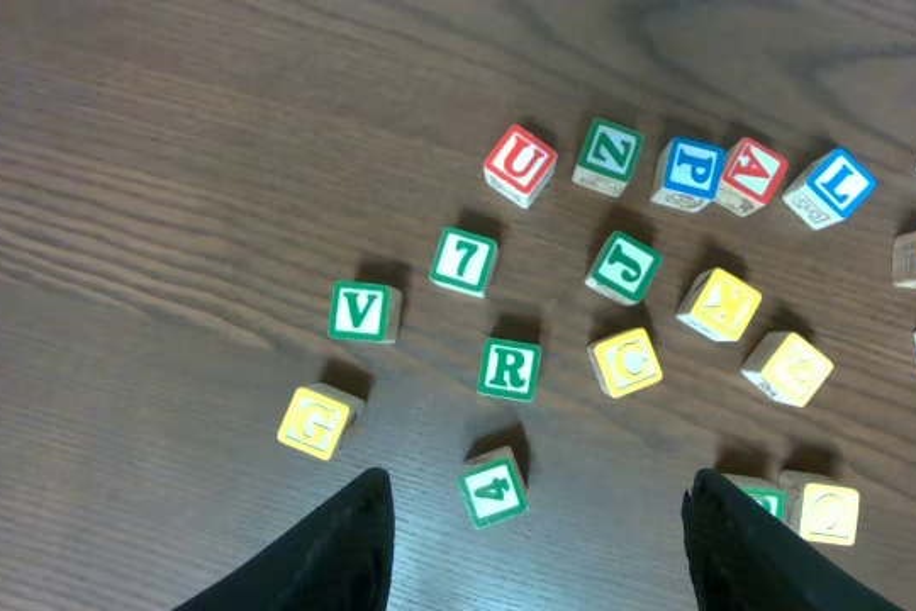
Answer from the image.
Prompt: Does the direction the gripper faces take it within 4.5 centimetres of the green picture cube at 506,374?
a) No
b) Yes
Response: a

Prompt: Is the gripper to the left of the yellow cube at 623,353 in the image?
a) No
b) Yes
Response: b

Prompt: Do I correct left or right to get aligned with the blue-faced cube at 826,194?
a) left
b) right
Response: b

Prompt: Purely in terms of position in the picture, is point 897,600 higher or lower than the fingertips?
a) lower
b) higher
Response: a

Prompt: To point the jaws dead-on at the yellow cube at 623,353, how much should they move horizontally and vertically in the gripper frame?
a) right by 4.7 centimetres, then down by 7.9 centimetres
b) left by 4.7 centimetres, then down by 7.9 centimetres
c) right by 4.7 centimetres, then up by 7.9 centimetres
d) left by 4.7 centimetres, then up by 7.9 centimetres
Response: a

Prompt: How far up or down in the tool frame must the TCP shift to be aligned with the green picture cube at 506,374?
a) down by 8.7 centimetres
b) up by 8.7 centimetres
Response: a

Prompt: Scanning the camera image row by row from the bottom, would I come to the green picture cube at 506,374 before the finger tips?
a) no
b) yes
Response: a

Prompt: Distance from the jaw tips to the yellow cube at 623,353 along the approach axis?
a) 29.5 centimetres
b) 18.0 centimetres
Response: b

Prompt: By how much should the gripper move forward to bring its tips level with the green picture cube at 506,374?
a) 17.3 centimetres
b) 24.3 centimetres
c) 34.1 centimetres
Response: a

